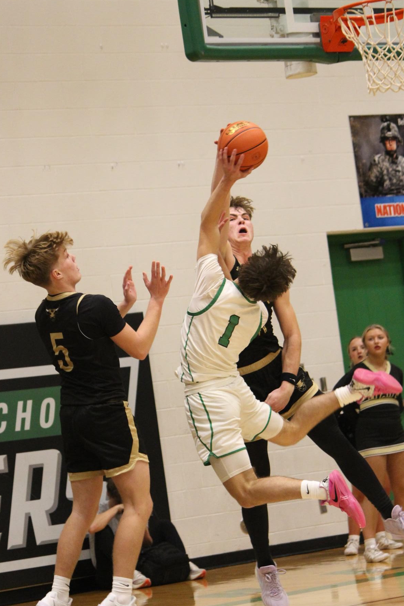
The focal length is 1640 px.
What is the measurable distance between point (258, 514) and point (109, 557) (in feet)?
11.1

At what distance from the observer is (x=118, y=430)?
813 cm

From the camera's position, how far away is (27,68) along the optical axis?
1352 centimetres

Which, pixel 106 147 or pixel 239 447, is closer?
pixel 239 447

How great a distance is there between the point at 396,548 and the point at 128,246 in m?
3.37

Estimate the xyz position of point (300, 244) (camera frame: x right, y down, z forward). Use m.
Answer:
(0.88, -0.52, 14.69)

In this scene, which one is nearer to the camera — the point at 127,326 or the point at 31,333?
the point at 127,326

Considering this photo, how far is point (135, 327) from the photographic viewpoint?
13.5 m

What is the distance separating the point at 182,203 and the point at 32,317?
5.95ft

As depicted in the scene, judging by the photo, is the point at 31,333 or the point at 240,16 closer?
the point at 240,16

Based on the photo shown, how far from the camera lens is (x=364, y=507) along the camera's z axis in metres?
12.4

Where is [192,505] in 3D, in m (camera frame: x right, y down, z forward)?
(-0.08, 1.66, 13.46)

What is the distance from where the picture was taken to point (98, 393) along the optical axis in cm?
825

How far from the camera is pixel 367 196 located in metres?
15.2

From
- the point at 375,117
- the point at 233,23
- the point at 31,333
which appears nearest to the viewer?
the point at 233,23

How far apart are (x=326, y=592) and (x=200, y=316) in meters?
1.92

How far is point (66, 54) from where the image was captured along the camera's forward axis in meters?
13.7

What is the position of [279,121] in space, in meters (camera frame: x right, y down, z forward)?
(0.70, -1.64, 14.84)

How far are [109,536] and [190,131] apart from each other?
157 inches

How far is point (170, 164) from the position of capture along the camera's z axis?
14.1 m

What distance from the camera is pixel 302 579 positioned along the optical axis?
10735mm

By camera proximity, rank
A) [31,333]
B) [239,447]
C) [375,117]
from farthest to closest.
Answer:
[375,117]
[31,333]
[239,447]

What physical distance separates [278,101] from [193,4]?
4653mm
